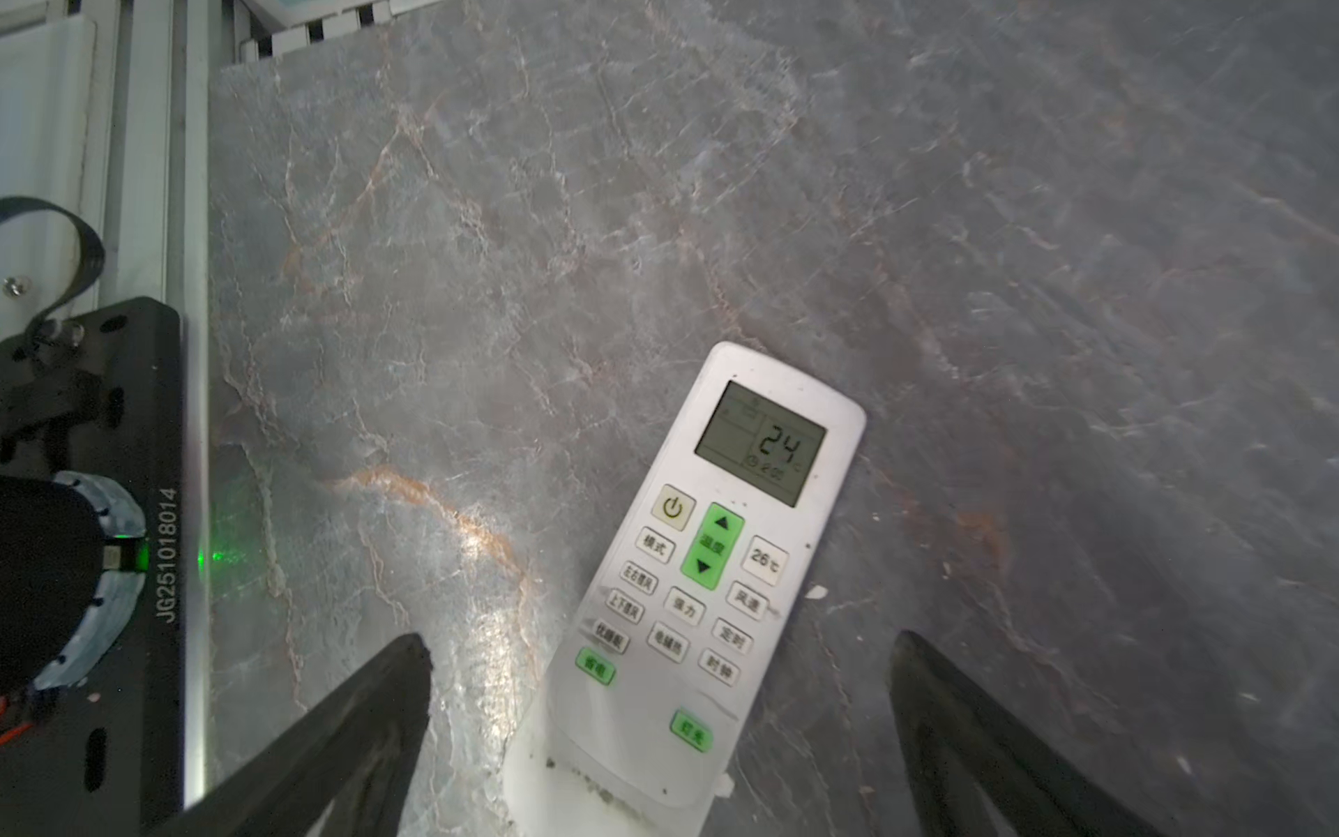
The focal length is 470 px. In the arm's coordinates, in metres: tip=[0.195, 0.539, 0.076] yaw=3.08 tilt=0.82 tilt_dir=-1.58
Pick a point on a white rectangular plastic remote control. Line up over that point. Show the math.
White rectangular plastic remote control: at (662, 658)
Spot straight below the gripper: (661, 640)
Offset right in the picture: about 0.000 m
Offset up in the picture: about -0.004 m
Picture right, in the arm's axes = (cos(yaw), sin(yaw)) = (cos(3.08), sin(3.08)) = (-0.998, 0.062)
Picture up, in the arm's axes = (-sin(yaw), cos(yaw)) = (-0.062, -0.998)
Move = offset right * picture right + offset up * picture up = 0.000 * (-0.998, 0.062) + (-0.004) * (-0.062, -0.998) = (0.000, 0.004) m
Goal = tip + move = (0.195, 0.539) + (0.000, 0.004) = (0.195, 0.543) m
Distance to move = sqrt(0.000^2 + 0.004^2) = 0.004 m
Already lined up (within 0.02 m)? 0.004 < 0.02, so yes
